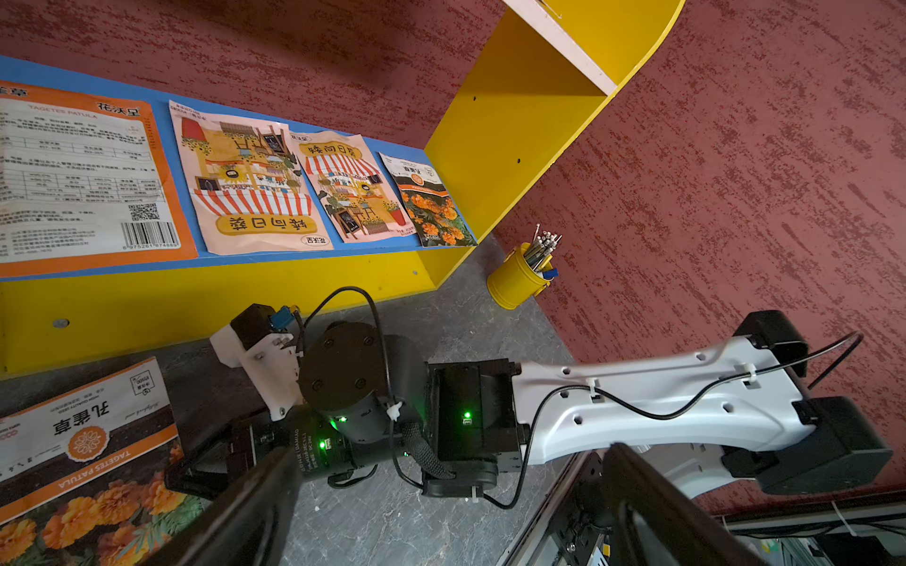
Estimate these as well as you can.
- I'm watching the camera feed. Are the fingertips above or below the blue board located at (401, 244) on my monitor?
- below
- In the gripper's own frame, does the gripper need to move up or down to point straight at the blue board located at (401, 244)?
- down
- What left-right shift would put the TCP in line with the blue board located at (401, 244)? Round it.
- left 6 centimetres
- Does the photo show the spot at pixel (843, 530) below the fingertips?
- yes
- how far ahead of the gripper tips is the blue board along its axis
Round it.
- about 33 centimetres
